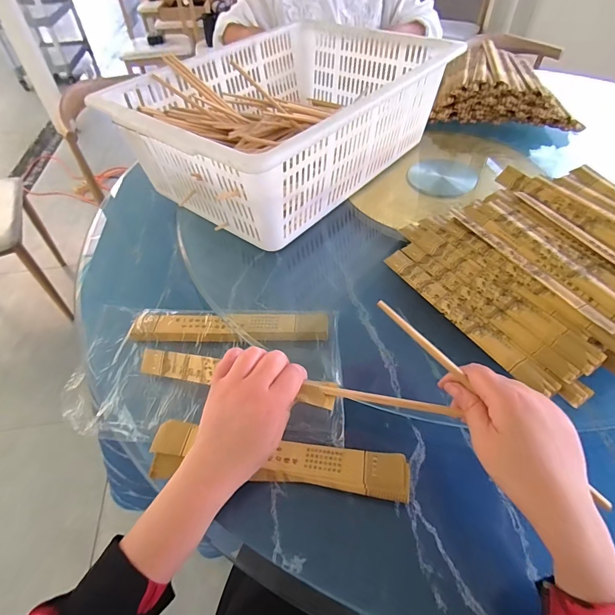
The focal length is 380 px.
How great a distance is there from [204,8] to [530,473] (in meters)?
2.373

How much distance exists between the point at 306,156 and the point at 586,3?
201.7cm

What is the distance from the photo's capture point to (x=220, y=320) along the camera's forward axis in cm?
49.7

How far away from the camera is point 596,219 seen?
460 mm

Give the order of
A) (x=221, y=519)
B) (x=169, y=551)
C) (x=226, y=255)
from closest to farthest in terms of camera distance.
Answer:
1. (x=169, y=551)
2. (x=221, y=519)
3. (x=226, y=255)

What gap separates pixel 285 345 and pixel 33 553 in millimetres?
953

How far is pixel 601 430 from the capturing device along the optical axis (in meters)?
0.399

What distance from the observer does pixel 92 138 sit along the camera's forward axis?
2076mm

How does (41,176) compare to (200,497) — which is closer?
(200,497)

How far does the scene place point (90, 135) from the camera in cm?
207.1

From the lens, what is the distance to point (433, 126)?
78.0cm

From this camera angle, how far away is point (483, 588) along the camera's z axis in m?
0.389

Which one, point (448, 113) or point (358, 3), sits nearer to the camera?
point (448, 113)

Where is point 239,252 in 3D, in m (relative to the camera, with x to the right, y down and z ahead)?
(-0.111, -0.089, 0.610)

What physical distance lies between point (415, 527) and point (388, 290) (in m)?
0.281

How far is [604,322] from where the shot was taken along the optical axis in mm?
383

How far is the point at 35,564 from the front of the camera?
2.967 feet

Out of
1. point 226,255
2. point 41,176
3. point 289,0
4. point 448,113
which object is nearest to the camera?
point 226,255

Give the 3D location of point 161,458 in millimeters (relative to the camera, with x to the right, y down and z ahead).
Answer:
(-155, 161, 401)

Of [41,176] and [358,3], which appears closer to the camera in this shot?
[358,3]

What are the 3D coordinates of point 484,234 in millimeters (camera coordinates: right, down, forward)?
(228, -94, 485)

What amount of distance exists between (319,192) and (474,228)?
8.63 inches

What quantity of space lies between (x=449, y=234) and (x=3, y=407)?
1.472m
